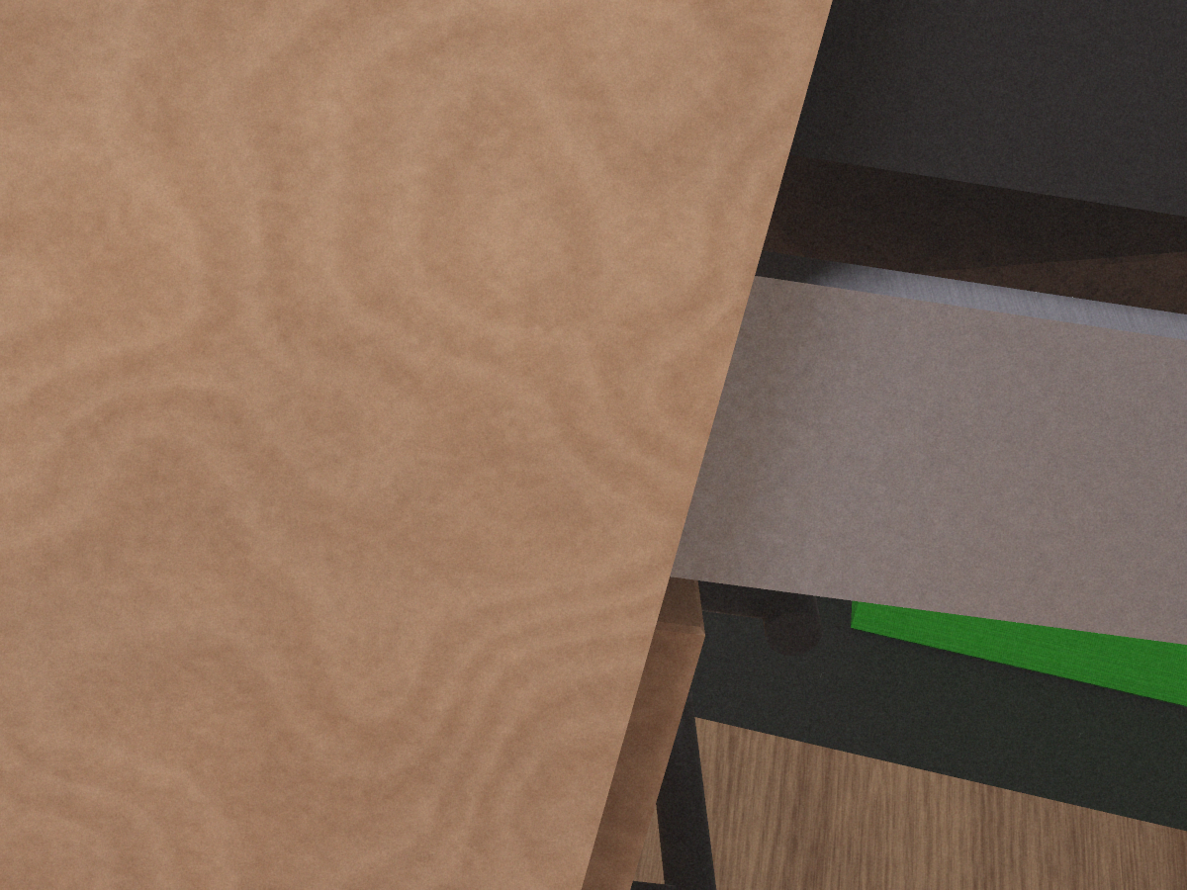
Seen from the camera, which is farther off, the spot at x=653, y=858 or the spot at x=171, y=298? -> The spot at x=653, y=858
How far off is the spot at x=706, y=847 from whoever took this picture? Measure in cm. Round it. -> 64 centimetres
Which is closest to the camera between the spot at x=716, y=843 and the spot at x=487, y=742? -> The spot at x=487, y=742
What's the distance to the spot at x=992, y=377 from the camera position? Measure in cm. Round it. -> 48 centimetres
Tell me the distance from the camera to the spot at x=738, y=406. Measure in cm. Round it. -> 49 centimetres
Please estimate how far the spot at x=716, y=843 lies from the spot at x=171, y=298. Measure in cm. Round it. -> 43 centimetres
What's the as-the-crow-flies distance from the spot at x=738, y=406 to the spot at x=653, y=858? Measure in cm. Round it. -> 37 centimetres
